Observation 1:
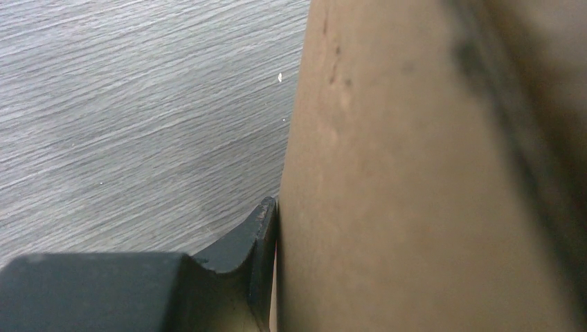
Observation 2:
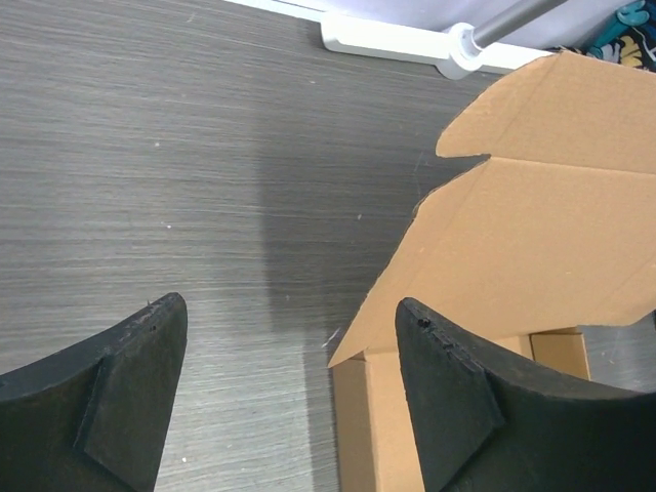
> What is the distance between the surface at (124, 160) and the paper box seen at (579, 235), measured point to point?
Around 355 millimetres
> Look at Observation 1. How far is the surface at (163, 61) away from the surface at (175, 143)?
Around 49 millimetres
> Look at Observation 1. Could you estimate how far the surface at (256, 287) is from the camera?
Around 75 millimetres
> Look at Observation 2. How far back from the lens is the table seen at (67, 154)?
Around 337 millimetres
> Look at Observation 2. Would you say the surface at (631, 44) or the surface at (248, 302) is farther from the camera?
The surface at (631, 44)
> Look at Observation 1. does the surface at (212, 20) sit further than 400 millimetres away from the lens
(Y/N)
N
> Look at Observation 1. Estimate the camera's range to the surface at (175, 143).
Around 173 millimetres
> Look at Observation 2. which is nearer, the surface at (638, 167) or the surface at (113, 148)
The surface at (638, 167)
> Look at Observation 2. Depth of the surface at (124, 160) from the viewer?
Around 355 millimetres
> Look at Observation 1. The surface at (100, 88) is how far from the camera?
Around 163 millimetres
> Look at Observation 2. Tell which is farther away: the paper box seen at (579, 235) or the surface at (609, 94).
The paper box seen at (579, 235)
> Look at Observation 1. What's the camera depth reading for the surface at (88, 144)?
Around 159 millimetres
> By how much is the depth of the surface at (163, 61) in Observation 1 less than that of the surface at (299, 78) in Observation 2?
270 millimetres
